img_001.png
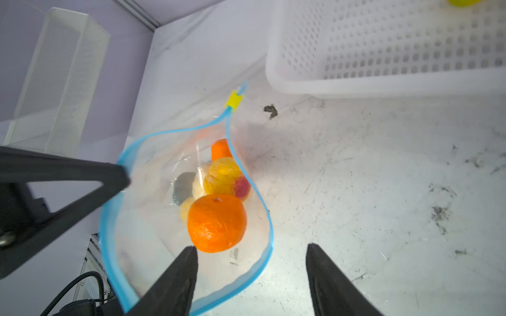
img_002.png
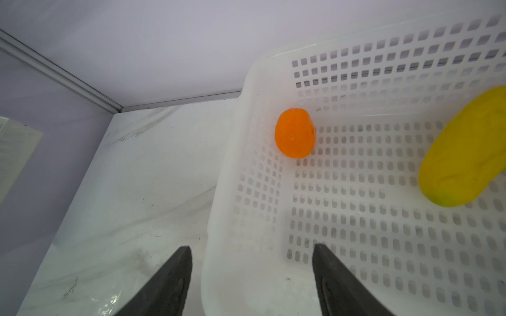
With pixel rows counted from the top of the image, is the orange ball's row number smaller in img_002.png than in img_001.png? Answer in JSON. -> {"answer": "yes"}
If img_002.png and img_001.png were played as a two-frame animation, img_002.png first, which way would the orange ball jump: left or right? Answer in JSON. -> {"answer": "left"}
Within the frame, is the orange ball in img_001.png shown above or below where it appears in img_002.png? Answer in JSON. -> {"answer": "below"}
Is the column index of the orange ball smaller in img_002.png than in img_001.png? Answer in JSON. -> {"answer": "no"}
